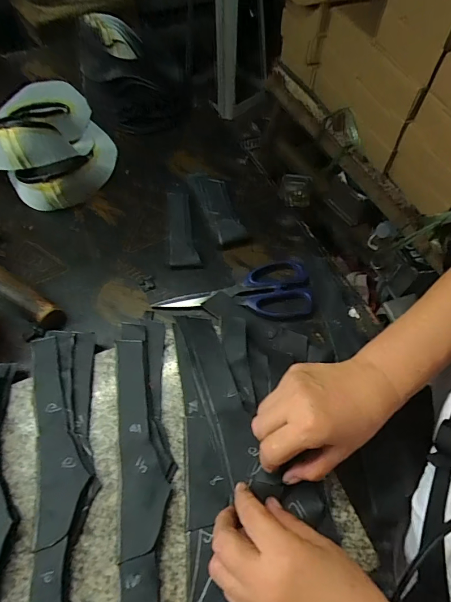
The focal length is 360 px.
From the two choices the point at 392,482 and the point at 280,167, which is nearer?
the point at 392,482

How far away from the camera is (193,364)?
375mm

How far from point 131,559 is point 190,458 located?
0.088 meters

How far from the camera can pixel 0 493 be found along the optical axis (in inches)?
12.48

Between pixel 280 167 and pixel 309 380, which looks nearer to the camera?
pixel 309 380

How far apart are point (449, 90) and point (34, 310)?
854mm

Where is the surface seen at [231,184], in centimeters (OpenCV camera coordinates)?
(1.0, -17.4, 54.5)

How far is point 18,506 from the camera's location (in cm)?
31.7

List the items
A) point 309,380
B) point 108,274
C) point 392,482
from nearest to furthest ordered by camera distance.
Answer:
point 309,380 < point 392,482 < point 108,274

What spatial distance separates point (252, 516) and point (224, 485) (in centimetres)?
5.7

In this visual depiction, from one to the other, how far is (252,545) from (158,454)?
4.60 inches

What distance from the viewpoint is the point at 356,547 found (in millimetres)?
295

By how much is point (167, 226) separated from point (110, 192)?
4.71 inches

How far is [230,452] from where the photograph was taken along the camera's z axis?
33.1 cm

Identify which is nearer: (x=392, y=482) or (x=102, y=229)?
(x=392, y=482)

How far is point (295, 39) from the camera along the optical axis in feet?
3.494

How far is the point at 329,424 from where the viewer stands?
27.0cm

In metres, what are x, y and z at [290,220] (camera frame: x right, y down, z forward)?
(0.091, -0.113, 0.510)

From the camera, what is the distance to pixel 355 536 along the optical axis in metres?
0.299

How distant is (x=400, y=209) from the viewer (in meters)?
0.959

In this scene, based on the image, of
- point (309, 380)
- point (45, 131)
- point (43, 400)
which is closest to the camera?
point (309, 380)

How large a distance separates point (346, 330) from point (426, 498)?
177 millimetres

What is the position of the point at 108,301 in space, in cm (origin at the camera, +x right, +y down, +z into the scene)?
(-14.5, 0.1, 45.5)
